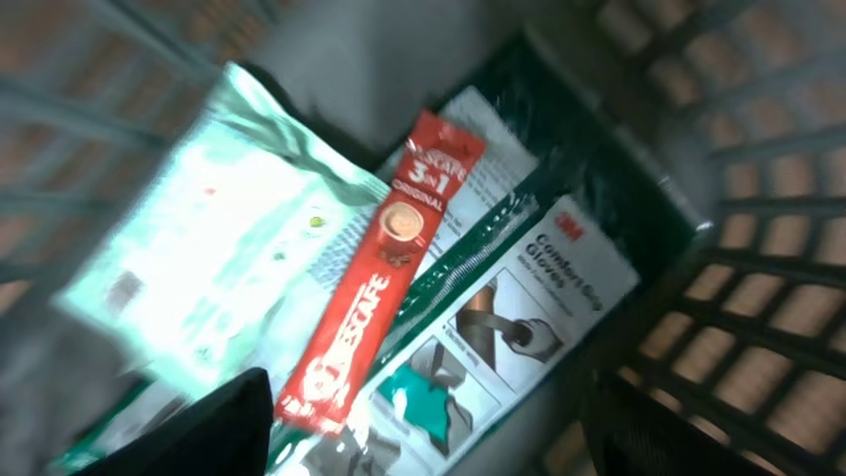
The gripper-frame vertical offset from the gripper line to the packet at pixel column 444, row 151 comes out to 21 millimetres up.
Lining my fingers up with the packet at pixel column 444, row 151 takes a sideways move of 9 millimetres right.
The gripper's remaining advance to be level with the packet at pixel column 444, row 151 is 126 millimetres.
